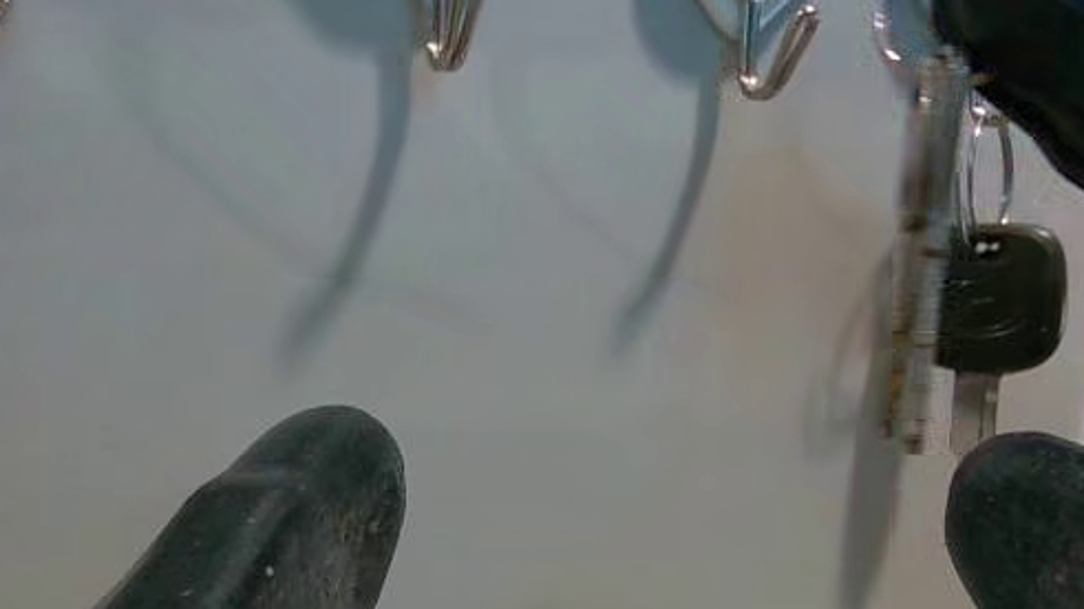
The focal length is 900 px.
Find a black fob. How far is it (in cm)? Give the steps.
Pixel: (1001, 296)
Opposite edges: (994, 375), (1011, 224)
Span in the image = sqrt((1011 - 994)^2 + (375 - 224)^2) = 152 px
Physical span ≈ 3.5 cm
Depth = focal length * physical span / span in the image = 900 * 3.5 / 152 = 20.7 cm
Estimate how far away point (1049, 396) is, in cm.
22.6
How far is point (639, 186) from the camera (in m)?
0.164
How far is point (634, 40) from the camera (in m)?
0.157
